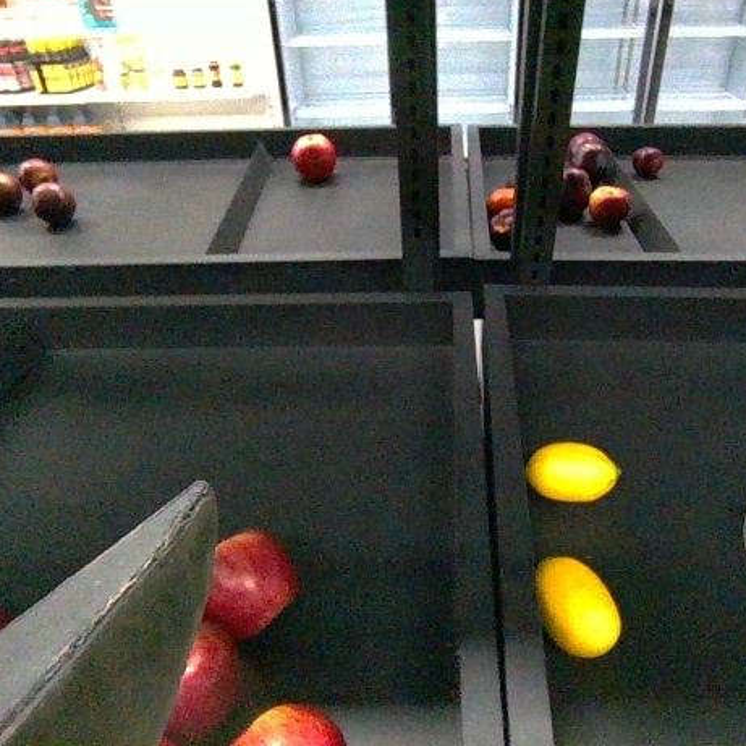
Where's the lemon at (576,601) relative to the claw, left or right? right
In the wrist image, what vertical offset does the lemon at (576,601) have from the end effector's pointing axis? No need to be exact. down 333 millimeters
